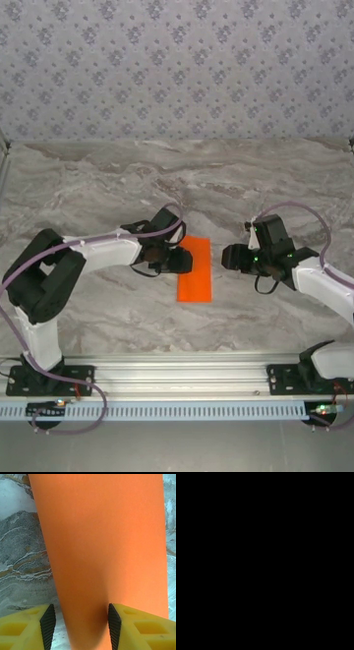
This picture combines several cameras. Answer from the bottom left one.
**Question:** Would the tool's pointing direction hit within 0.8 inches of the paper located at (101, 535)? Reply YES or NO.
**Answer:** NO

**Question:** What advance is still needed to bring the fingertips level with the paper located at (101, 535) in inches?
**Answer:** The paper located at (101, 535) is 0.7 inches ahead.

